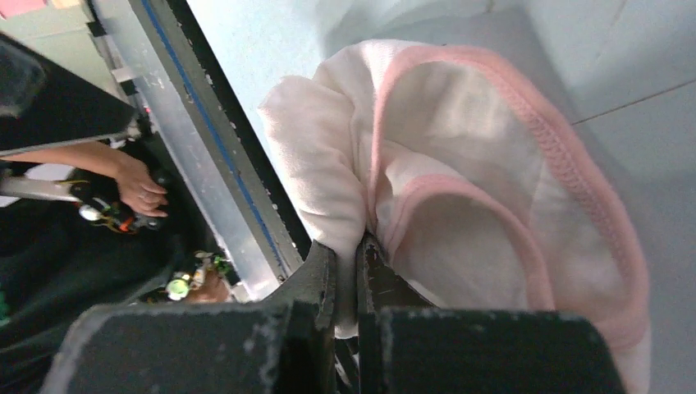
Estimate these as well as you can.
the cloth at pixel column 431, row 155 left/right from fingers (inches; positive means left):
-0.9
